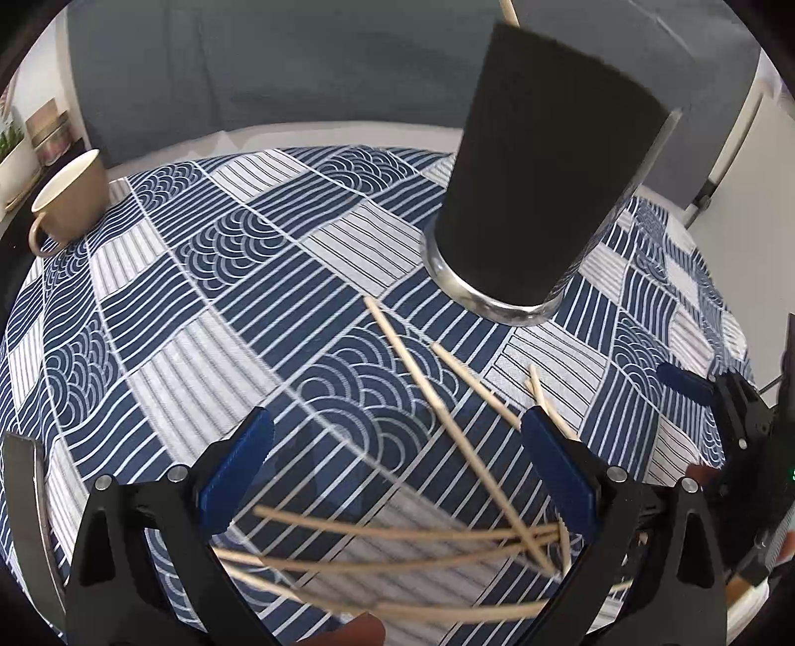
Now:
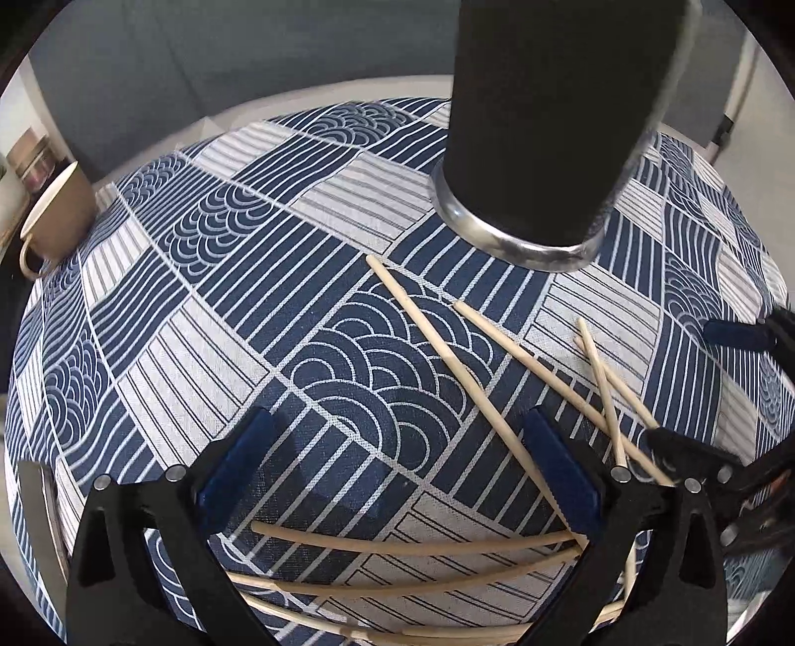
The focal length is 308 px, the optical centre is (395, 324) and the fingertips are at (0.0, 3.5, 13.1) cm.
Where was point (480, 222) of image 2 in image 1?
[458, 279]
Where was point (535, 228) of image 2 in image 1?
[504, 285]
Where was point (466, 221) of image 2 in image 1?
[447, 276]
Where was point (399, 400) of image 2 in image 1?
[382, 416]
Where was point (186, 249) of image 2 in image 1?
[203, 264]
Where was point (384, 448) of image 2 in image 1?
[368, 453]
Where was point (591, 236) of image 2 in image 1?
[552, 297]
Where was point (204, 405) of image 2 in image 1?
[217, 406]
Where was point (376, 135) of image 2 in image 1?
[380, 185]
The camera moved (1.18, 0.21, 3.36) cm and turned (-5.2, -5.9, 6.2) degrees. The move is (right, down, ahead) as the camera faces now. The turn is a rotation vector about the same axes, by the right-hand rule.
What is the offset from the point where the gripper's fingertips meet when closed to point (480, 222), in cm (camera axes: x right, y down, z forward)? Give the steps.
Same point in image 1: (458, 279)
Lens distortion: too large to triangulate
Estimated depth ≈ 14.4 cm
Right of the camera ≈ 4.2 cm
Down from the camera ≈ -5.1 cm
From the fingertips = (right, down, depth) - fingertips = (4.2, -5.1, 14.4) - (0.0, 3.5, 13.1) = (4.2, -8.6, 1.3) cm
Between the fingers? no
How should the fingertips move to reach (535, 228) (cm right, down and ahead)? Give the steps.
Same point in image 1: (504, 285)
Lens distortion: too large to triangulate
Estimated depth ≈ 13.1 cm
Right of the camera ≈ 6.7 cm
Down from the camera ≈ -4.6 cm
From the fingertips = (right, down, depth) - fingertips = (6.7, -4.6, 13.1) - (0.0, 3.5, 13.1) = (6.7, -8.1, 0.0) cm
Between the fingers? no
